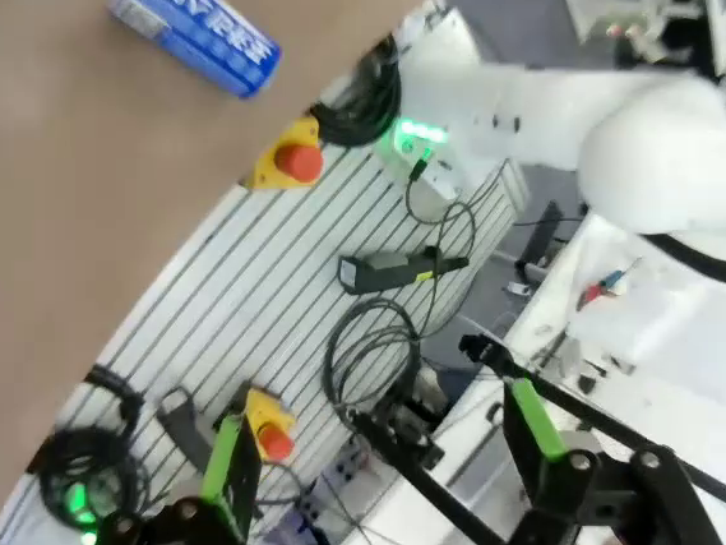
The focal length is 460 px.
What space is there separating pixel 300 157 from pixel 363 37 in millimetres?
131

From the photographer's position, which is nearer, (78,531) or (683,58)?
(78,531)

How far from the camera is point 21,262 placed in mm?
282

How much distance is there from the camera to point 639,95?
34.5 centimetres

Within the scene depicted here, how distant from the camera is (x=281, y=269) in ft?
1.91

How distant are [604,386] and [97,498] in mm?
1186

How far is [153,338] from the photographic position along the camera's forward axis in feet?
1.65

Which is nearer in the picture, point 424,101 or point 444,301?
point 424,101

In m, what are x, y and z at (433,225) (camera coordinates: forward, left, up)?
(0.720, -0.110, 0.074)

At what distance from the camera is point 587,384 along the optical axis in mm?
1074

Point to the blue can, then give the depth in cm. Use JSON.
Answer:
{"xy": [197, 24], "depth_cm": 26.7}

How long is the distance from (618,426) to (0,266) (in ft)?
2.61

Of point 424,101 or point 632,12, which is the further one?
point 632,12

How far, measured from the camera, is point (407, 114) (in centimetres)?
57.1

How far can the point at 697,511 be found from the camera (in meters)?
0.07

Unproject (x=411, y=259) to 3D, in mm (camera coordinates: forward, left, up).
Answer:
(687, -72, 19)

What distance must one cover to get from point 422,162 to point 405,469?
1.259 feet

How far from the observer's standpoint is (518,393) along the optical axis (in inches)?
5.04
